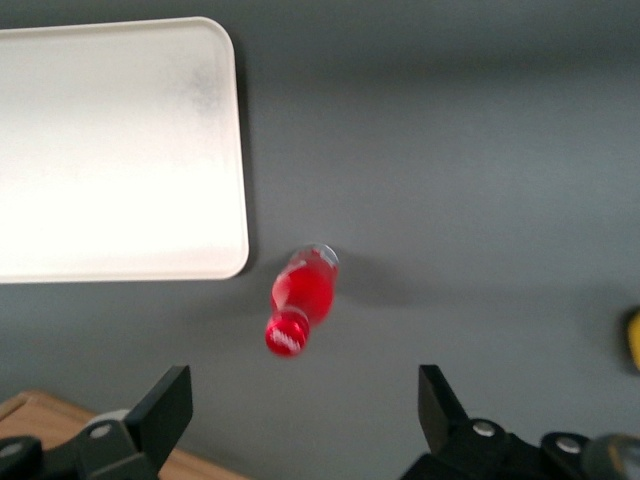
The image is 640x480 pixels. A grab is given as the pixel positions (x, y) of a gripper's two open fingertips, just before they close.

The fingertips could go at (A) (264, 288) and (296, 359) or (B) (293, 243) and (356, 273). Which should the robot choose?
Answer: A

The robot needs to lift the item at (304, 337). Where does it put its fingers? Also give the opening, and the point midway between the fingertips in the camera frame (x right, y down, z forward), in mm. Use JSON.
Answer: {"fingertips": [[265, 297], [325, 328]], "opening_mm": 48, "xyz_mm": [-20, 51, 274]}

